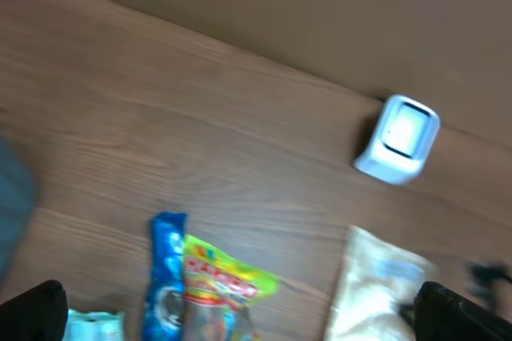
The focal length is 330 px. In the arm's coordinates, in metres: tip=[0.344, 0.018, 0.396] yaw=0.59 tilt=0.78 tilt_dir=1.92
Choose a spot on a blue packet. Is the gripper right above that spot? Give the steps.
Blue packet: pixel (164, 302)
Going straight down, the gripper lands at: (170, 286)
Gap right in the picture ≈ -0.008 m
Gap up in the picture ≈ -0.020 m
Picture right, in the arm's axes = (cos(yaw), sin(yaw)) = (cos(0.59), sin(0.59)) = (0.831, 0.556)
Picture up, in the arm's axes = (-sin(yaw), cos(yaw)) = (-0.556, 0.831)
Move = gap right * picture right + gap up * picture up = -0.008 * (0.831, 0.556) + (-0.020) * (-0.556, 0.831) = (0.004, -0.021) m
Target = tip + move = (0.344, 0.018) + (0.004, -0.021) = (0.348, -0.003) m
Length of the move = sqrt(0.004^2 + (-0.021)^2) = 0.021 m
Lined up (within 0.02 m)? 0.021 >= 0.02, so no
